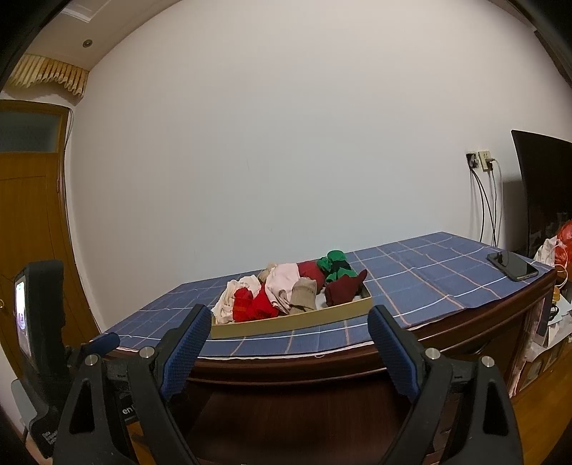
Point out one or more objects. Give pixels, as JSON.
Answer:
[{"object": "black phone", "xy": [512, 265]}]

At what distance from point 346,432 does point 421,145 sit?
940 mm

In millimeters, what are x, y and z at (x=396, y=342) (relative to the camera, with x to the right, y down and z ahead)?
(45, 40, 78)

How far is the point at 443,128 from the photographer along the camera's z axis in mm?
654

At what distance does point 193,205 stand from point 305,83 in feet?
2.29

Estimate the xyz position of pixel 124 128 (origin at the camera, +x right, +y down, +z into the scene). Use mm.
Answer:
(-932, -677, 855)

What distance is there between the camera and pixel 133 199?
0.93 m

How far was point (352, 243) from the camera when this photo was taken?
818 mm

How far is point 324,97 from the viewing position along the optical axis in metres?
0.71

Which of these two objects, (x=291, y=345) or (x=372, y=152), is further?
(x=372, y=152)

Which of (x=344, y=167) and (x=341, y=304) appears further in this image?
(x=344, y=167)

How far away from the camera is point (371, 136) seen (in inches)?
28.39

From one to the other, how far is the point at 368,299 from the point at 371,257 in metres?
0.36

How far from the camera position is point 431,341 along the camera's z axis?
0.24 m

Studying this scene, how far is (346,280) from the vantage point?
1.277ft

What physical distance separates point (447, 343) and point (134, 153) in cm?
138.2

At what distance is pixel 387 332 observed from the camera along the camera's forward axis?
0.282 feet
